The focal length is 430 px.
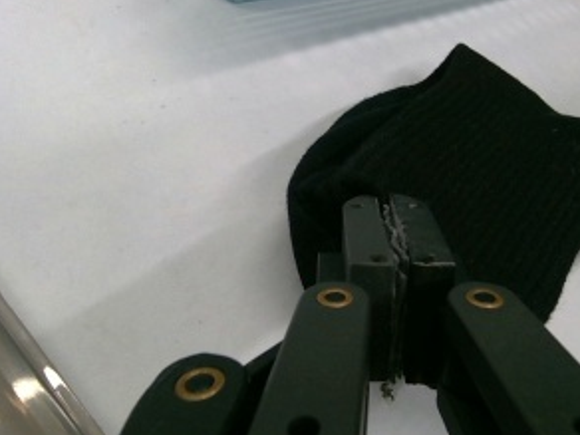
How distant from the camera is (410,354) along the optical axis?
0.082m

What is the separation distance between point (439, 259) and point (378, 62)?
0.465 feet

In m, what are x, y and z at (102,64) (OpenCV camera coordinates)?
(-0.062, -0.051, 0.152)

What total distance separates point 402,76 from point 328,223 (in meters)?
0.113

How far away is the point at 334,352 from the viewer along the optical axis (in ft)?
0.195

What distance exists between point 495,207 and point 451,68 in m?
0.062

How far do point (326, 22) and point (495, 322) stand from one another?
172 millimetres

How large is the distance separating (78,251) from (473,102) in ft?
0.463

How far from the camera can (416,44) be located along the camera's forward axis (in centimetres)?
21.0

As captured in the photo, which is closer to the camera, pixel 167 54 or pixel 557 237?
pixel 557 237

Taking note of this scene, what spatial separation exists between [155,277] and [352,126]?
73mm

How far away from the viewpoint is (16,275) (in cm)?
11.3

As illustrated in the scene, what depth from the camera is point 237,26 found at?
181mm

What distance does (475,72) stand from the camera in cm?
16.5

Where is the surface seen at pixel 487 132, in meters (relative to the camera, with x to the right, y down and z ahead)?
(0.074, -0.032, 0.154)

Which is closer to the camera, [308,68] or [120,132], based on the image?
[120,132]

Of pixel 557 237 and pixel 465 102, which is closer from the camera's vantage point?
pixel 557 237

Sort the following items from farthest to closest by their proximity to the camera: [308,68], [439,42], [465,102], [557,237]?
[439,42]
[308,68]
[465,102]
[557,237]

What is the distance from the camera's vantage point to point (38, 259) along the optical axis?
0.116 meters

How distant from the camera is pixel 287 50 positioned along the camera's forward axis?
0.595ft

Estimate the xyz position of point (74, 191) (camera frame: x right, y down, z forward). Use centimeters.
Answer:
(-5.9, -0.7, 12.7)

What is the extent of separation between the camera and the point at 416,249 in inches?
3.16

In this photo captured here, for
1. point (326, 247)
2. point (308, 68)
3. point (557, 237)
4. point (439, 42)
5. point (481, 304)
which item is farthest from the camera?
point (439, 42)
